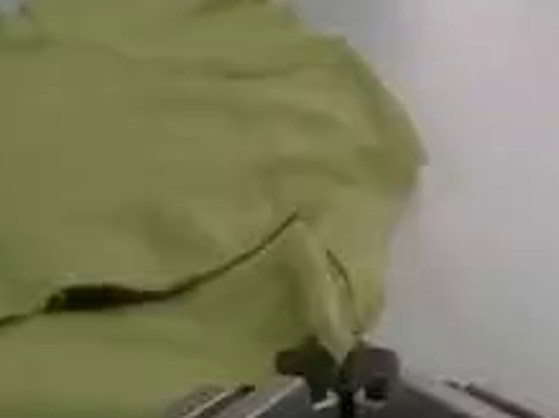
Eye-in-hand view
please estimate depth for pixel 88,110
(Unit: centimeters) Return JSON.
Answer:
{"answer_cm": 39.2}
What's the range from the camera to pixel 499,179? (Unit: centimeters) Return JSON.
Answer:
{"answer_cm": 33.8}
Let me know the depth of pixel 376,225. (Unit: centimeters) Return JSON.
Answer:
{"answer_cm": 31.6}
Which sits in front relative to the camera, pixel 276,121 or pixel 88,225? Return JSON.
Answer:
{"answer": "pixel 88,225"}
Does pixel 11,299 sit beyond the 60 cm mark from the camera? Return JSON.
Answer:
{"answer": false}
